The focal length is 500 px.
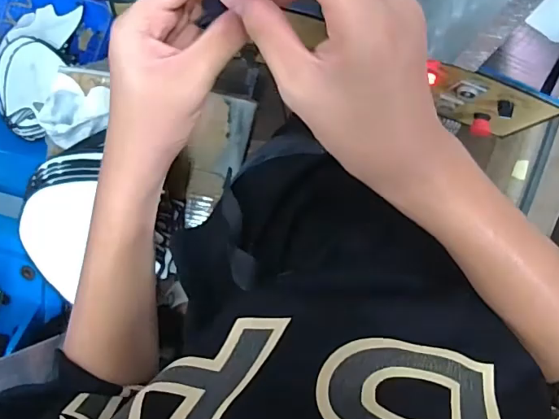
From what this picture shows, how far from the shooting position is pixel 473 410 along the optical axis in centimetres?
24.6

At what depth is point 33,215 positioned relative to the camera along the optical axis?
1.959ft

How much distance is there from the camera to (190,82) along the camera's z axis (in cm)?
26.9

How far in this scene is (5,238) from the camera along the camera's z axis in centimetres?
102.1

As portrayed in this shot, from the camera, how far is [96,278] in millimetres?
328

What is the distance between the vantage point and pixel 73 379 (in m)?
0.326

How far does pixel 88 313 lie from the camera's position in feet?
1.090

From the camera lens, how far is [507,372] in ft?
0.893

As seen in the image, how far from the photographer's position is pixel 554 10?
404mm
